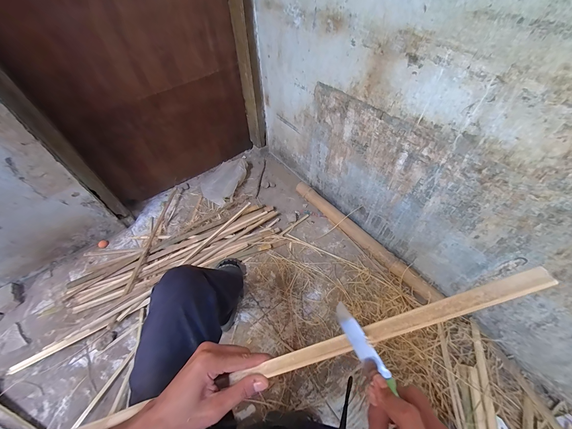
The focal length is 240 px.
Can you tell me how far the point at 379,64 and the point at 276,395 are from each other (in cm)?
111.2

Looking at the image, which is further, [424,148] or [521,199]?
[424,148]

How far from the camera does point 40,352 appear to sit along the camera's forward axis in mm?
954

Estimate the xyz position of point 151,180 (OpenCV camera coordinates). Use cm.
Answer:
(-78.6, -19.6, 141.7)

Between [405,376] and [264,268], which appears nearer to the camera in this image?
[405,376]

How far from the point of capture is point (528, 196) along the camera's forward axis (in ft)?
1.930

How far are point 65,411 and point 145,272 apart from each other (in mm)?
521

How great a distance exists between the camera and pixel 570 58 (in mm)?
434

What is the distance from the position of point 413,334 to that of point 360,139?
2.473 feet

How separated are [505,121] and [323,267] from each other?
0.784m

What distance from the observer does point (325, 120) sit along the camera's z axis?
102.9 cm

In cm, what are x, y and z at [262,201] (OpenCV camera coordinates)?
(-13.3, -7.6, 137.5)

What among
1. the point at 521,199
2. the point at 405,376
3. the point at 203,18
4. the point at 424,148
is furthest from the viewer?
the point at 203,18

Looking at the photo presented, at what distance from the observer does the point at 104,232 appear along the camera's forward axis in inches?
50.08

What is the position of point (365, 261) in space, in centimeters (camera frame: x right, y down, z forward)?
(36.1, 21.2, 109.7)

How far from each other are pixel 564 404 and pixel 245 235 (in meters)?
1.290

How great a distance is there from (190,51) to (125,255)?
39.63 inches

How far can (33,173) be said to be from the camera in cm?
94.5

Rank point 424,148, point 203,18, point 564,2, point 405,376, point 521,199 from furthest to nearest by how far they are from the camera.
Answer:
point 203,18, point 405,376, point 424,148, point 521,199, point 564,2

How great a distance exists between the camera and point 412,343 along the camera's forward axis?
34.77 inches

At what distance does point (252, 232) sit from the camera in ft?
3.977

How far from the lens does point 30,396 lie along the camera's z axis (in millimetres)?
897

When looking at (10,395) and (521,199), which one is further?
(10,395)
